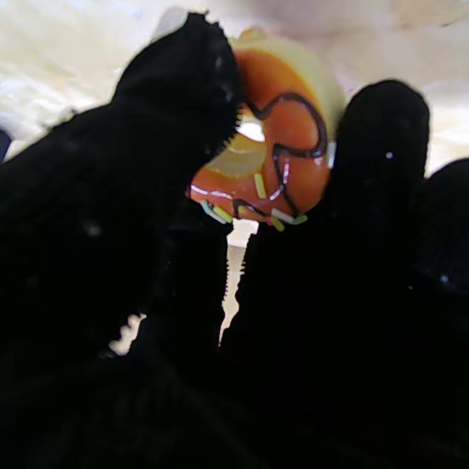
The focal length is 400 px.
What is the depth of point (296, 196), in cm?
11.2
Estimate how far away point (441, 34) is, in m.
0.104
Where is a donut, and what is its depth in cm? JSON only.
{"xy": [261, 183], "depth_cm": 11.6}
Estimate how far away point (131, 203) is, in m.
0.065
